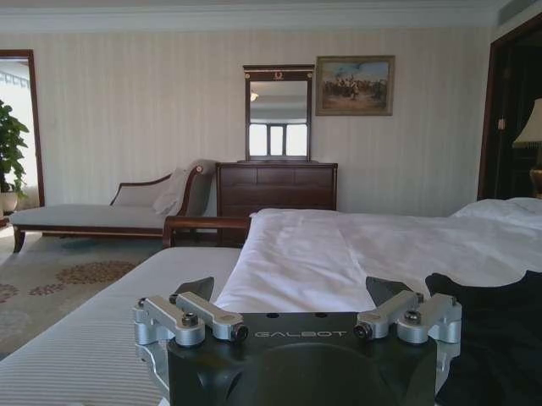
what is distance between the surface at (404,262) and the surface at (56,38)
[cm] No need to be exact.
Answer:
429 centimeters
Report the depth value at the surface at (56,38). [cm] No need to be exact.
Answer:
About 357 centimeters from the camera.
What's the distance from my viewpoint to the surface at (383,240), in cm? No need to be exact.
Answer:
Estimated at 106 centimeters.
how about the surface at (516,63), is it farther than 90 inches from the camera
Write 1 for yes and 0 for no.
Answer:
1
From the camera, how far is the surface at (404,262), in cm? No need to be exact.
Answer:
About 84 centimeters from the camera.
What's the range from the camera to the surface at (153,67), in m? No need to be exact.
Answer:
The camera is 3.55 meters from the surface at (153,67).
